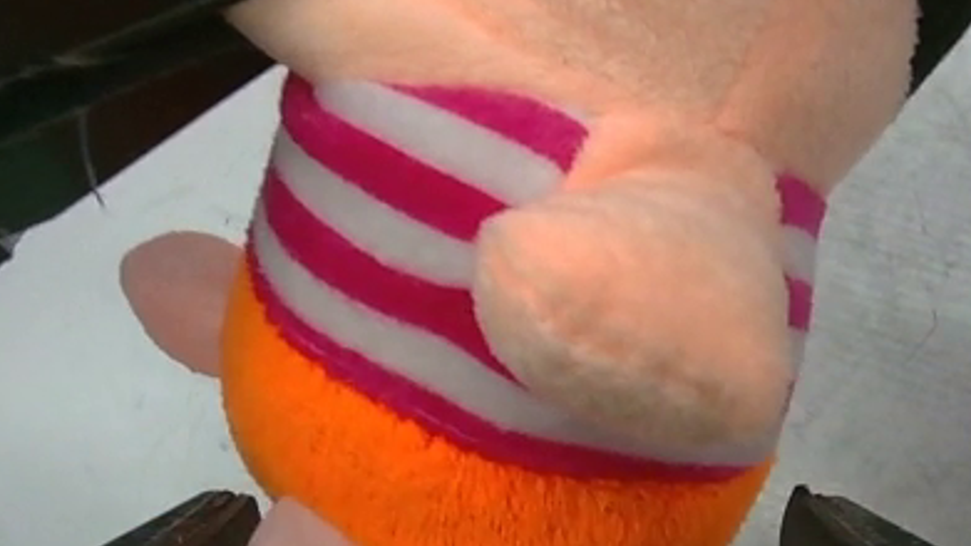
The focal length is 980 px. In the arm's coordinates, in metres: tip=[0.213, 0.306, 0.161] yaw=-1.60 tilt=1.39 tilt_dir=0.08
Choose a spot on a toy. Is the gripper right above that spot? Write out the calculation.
Toy: at (502, 331)
Going straight down, the gripper lands at: (502, 501)
Gap right in the image ~ 0.035 m
Gap up in the image ~ -0.011 m (as if seen from straight overhead; perspective puts the point's pixel above the landing spot)
Image right, in the arm's axes = (cos(yaw), sin(yaw)) = (cos(-1.60), sin(-1.60)) = (-0.029, -1.000)
Image up, in the arm's axes = (-sin(yaw), cos(yaw)) = (1.000, -0.029)
Move = gap right * image right + gap up * image up = 0.035 * (-0.029, -1.000) + (-0.011) * (1.000, -0.029) = (-0.012, -0.035) m
Goal = tip + move = (0.213, 0.306) + (-0.012, -0.035) = (0.201, 0.271) m
Length of the move = sqrt((-0.012)**2 + (-0.035)**2) = 0.037 m
Lined up (within 0.02 m)? 0.037 >= 0.02, so no
